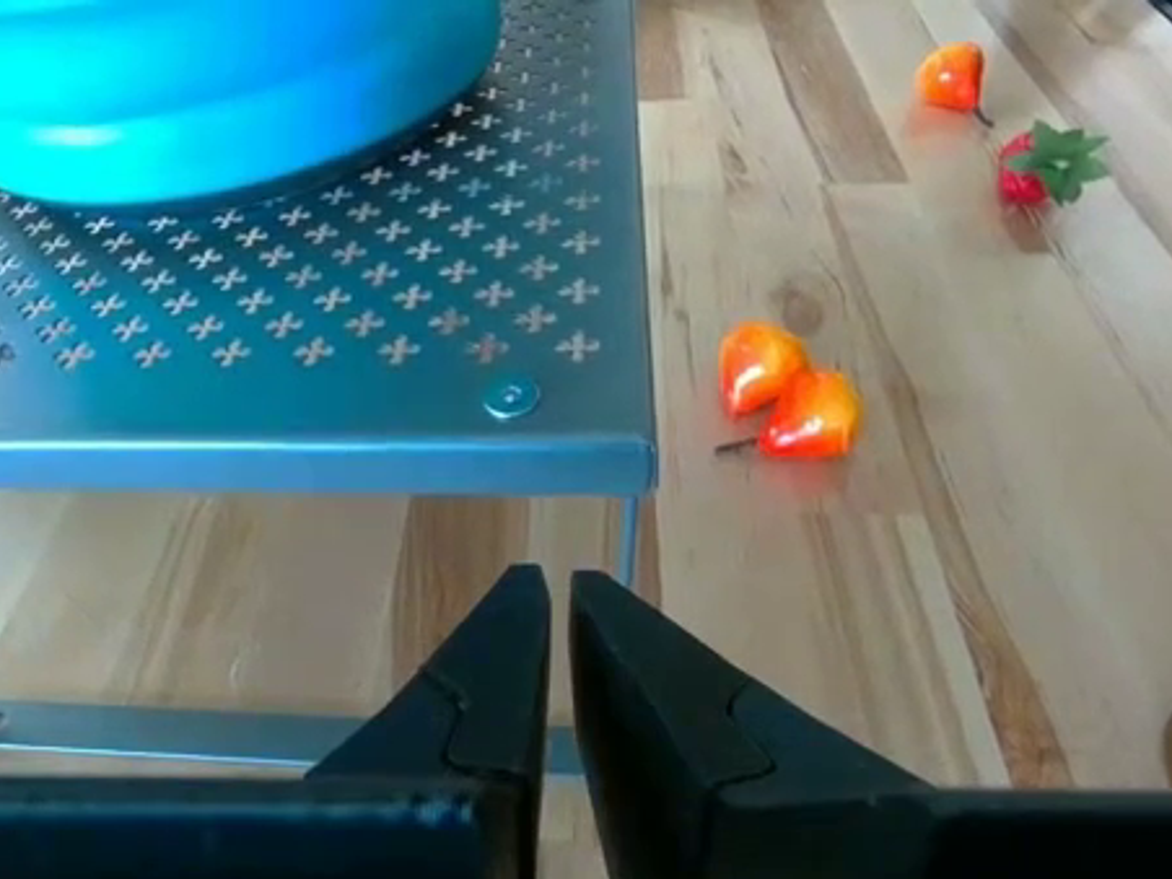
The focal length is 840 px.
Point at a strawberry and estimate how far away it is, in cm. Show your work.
Pixel: (1048, 159)
Edge pixels: (1054, 128), (1054, 200)
Span in pixels = 200 - 128 = 72 px
True span: about 3.2 cm
Depth = focal length * true span / span in pixels = 840 * 3.2 / 72 = 37.3 cm
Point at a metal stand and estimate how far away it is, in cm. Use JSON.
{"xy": [224, 737], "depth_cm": 25.2}
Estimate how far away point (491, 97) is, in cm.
21.3
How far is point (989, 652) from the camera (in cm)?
24.5
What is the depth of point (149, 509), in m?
0.320
